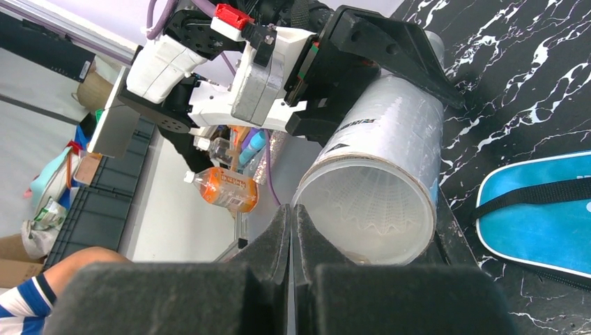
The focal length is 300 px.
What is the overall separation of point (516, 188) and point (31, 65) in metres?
3.757

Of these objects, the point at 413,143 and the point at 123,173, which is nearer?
the point at 413,143

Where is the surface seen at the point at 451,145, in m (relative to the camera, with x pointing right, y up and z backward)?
(0.212, 0.034, -0.410)

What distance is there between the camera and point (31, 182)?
226.4cm

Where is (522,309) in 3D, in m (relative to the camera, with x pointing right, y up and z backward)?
(0.220, -0.135, -0.290)

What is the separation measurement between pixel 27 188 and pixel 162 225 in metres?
1.023

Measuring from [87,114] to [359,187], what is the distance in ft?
10.427

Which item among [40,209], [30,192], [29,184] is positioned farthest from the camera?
[29,184]

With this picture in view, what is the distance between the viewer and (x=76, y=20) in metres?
0.609

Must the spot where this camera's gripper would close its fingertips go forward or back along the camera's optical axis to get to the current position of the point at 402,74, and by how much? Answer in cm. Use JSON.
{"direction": "forward", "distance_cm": 7.6}

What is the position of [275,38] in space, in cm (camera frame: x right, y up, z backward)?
(-1.3, 8.4, -19.0)

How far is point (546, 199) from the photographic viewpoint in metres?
0.284

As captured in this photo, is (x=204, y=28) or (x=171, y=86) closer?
(x=204, y=28)

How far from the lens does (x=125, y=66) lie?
698 mm

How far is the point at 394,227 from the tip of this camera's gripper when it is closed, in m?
0.053

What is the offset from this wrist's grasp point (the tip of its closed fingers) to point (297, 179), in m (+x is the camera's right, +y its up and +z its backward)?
(0.005, -0.001, -0.565)

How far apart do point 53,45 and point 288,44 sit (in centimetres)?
79.1

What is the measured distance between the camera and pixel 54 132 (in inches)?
100.96

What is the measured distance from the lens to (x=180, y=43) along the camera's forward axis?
322 millimetres

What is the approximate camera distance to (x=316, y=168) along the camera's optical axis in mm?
143

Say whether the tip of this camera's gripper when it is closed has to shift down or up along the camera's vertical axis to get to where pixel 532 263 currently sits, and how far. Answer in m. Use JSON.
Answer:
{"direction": "down", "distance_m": 0.067}

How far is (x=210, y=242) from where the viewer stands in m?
2.443

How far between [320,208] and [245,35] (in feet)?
0.370

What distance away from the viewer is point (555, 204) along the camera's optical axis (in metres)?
0.283

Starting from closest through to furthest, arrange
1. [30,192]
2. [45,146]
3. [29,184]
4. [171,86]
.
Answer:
[171,86] → [30,192] → [29,184] → [45,146]

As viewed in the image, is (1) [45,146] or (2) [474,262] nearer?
(2) [474,262]

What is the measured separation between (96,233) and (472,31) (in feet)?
7.693
